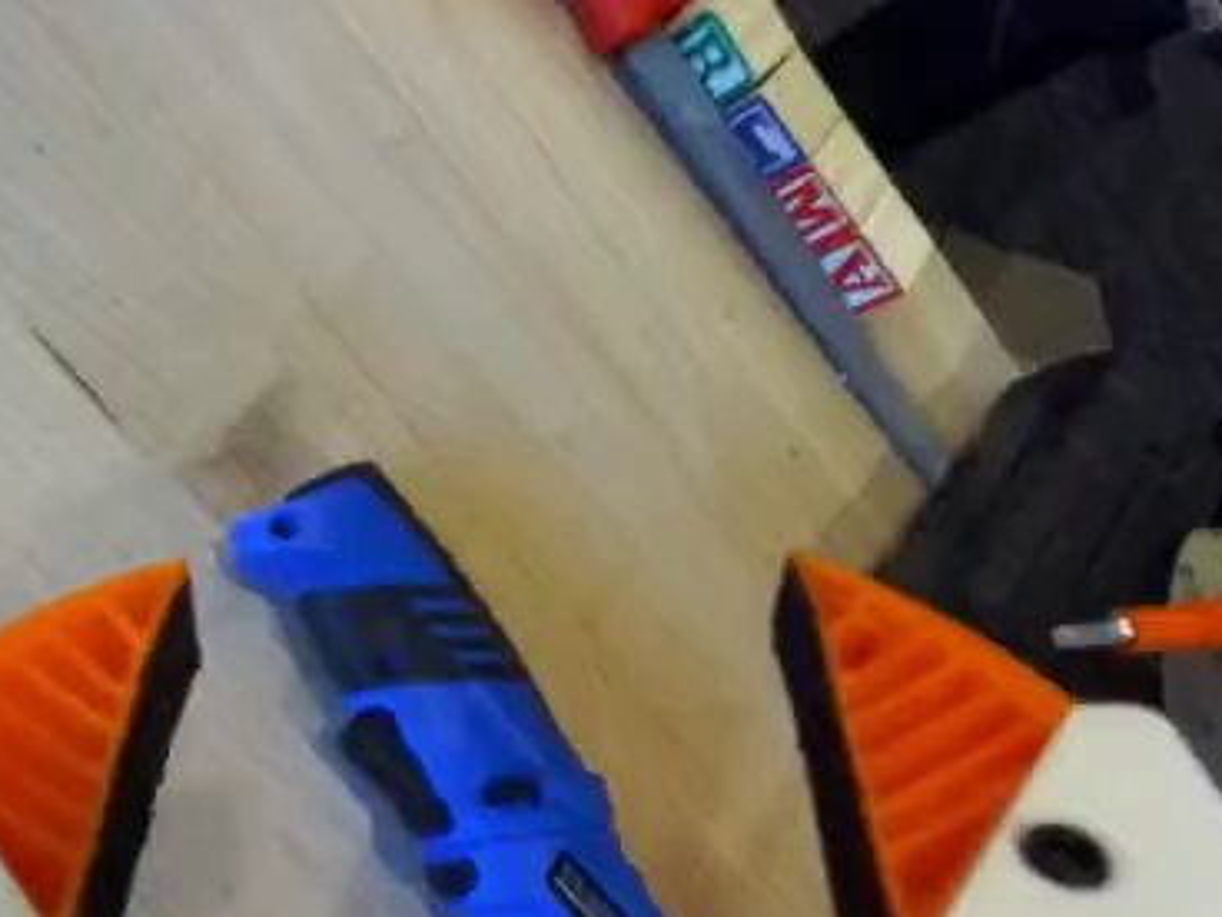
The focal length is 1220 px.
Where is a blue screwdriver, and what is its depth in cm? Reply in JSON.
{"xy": [456, 792], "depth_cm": 28.6}
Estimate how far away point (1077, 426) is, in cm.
42.2
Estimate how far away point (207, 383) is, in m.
0.31
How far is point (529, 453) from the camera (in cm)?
36.2
